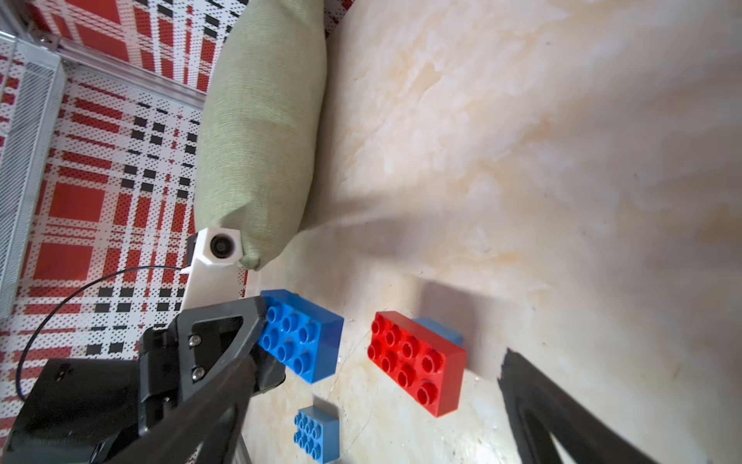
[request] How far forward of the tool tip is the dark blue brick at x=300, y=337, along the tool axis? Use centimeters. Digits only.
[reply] 4
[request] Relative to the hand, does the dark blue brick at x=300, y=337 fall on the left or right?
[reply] left
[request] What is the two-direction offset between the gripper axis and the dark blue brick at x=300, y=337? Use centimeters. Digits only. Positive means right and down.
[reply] [-4, 3]
